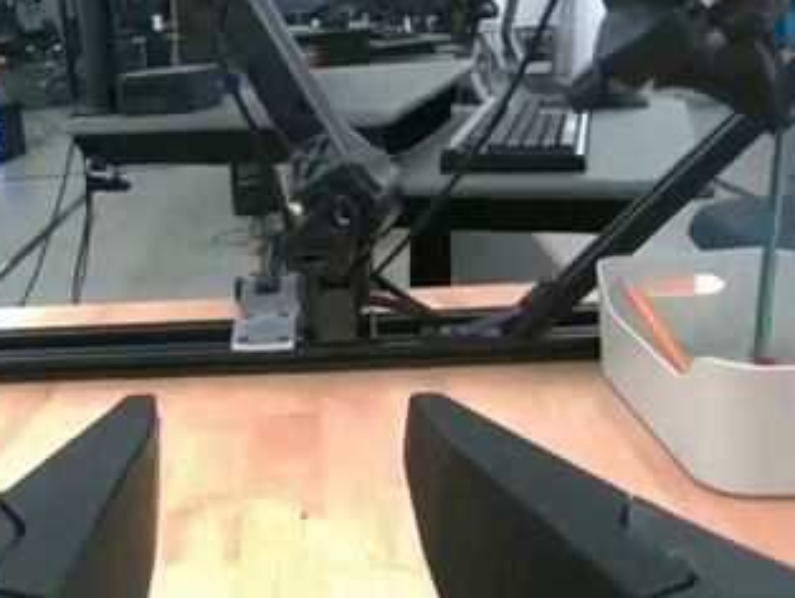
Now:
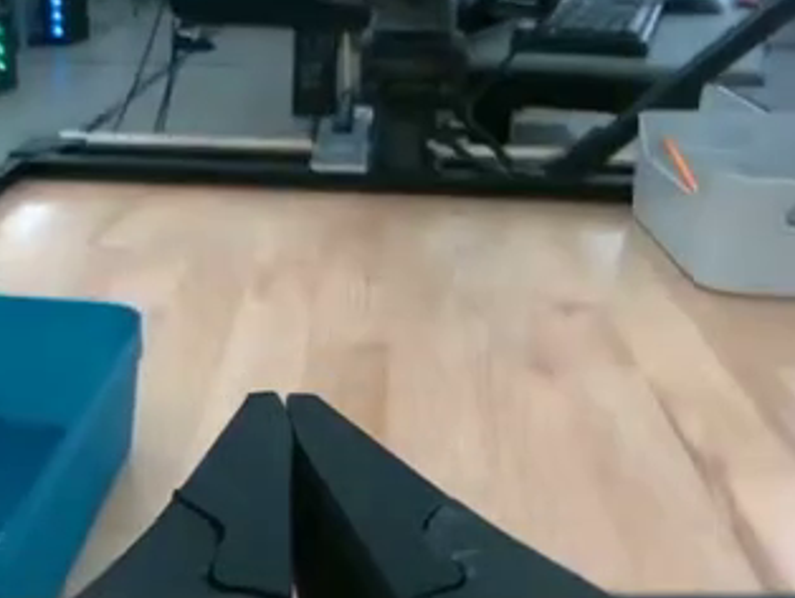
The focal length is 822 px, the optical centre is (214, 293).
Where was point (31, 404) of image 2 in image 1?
out of view
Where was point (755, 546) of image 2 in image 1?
out of view
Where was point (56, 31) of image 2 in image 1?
out of view
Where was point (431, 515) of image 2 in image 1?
on the gripper
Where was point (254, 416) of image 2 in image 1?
on the gripper
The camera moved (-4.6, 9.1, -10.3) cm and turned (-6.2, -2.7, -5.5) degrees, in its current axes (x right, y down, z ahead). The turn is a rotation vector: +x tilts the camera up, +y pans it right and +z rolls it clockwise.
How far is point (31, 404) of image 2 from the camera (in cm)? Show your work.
Same point in image 1: out of view, so can't triangulate
Estimated depth ≈ 42.2 cm
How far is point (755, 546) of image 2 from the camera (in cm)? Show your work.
Same point in image 1: out of view, so can't triangulate
Estimated depth ≈ 33.8 cm
